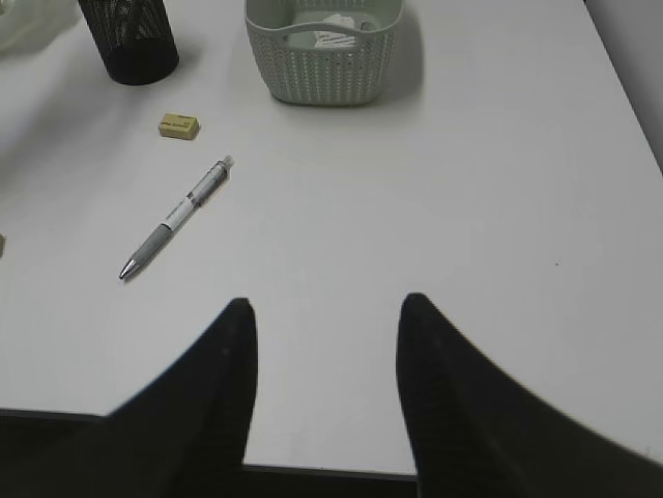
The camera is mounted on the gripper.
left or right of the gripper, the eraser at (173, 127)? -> Left
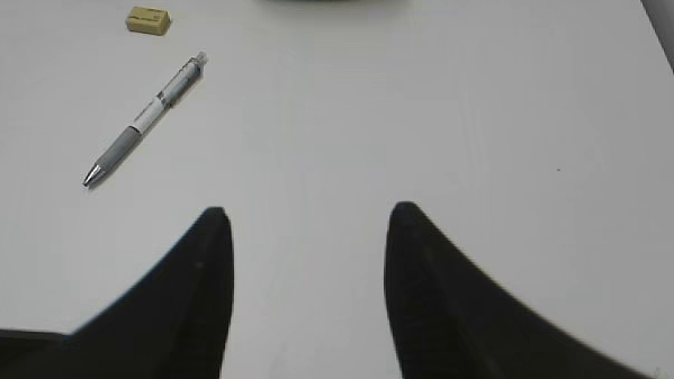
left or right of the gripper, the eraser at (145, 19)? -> Left
